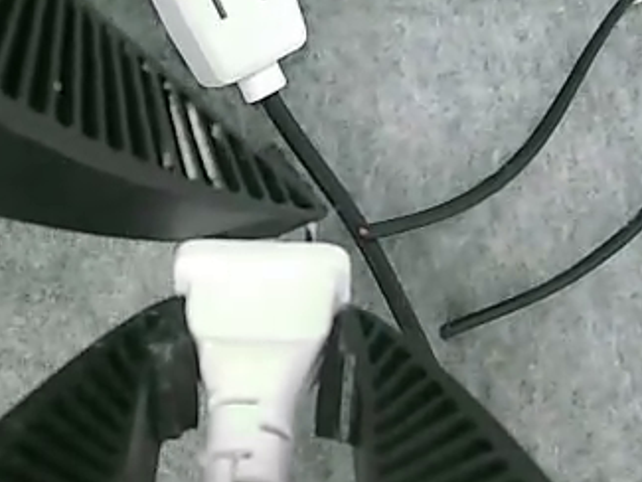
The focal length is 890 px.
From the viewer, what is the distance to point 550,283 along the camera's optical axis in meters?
0.282

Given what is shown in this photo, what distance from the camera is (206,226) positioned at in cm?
12.0

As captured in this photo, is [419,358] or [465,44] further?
[465,44]

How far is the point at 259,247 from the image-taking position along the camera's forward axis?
0.429 feet

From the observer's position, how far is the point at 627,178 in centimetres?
29.5

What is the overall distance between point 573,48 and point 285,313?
0.634 ft

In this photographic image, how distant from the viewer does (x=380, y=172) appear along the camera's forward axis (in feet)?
0.851

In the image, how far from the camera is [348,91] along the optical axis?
0.835 feet

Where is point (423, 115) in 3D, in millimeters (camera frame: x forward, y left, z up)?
(264, -30, 37)

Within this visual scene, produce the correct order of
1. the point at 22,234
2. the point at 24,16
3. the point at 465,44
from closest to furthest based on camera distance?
the point at 24,16
the point at 22,234
the point at 465,44

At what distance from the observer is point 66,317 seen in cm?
22.7

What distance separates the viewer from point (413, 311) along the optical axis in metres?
0.265

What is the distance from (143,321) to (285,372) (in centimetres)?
2.1

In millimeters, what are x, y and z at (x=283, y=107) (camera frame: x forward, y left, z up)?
(241, 10, 36)

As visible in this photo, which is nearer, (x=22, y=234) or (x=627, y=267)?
(x=22, y=234)

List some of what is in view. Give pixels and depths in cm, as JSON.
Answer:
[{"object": "two-prong plug", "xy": [255, 295], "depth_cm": 12.8}]

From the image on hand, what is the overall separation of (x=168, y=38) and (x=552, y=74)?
0.123 m

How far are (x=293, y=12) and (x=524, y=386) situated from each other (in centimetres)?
13.5
